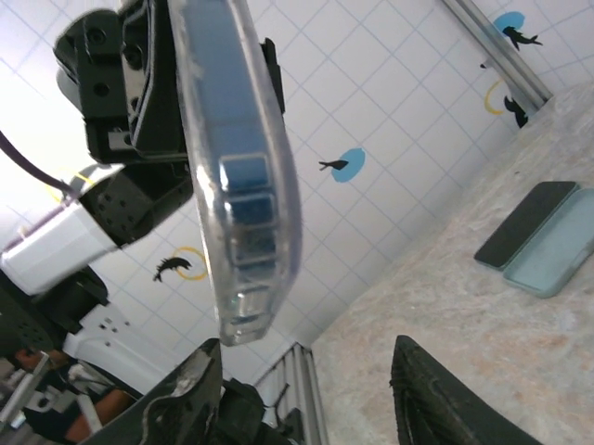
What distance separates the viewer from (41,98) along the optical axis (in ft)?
2.285

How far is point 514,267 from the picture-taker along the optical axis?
0.436 meters

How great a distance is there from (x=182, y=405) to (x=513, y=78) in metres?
0.876

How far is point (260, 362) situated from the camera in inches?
31.86

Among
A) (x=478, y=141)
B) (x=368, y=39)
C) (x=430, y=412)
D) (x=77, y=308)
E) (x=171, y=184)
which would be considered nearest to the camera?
(x=430, y=412)

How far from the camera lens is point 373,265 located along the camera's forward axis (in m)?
0.793

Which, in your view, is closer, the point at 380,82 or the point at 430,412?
the point at 430,412

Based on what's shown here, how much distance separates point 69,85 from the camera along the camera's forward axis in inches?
10.21

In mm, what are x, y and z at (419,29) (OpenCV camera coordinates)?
(242, -393, 729)

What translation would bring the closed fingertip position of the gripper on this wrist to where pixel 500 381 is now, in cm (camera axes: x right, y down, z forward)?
(19.0, 11.8, 25.1)

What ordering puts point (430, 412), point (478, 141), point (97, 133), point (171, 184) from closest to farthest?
point (430, 412)
point (97, 133)
point (171, 184)
point (478, 141)

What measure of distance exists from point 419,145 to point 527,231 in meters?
0.357

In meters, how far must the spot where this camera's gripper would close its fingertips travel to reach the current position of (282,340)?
0.748

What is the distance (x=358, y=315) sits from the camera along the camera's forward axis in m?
0.675

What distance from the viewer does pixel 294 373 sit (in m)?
0.705

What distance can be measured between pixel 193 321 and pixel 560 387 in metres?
0.663

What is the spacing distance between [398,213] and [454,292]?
30.4 cm

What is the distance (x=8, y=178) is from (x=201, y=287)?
439 millimetres

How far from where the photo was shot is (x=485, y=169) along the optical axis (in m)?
0.700

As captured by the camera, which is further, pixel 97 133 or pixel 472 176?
pixel 472 176

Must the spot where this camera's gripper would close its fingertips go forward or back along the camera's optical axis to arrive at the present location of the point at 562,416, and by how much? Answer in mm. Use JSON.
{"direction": "forward", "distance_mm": 187}

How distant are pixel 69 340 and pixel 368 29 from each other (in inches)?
28.69

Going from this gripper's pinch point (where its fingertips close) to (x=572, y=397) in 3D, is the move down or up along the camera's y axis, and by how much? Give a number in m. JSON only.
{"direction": "down", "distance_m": 0.104}

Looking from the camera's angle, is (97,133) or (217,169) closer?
(217,169)

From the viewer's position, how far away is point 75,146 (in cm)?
71.6

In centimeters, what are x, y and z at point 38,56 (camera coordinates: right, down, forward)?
(-49.9, -31.8, 68.4)

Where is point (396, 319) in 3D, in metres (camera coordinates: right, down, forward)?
(0.150, 0.150, 0.565)
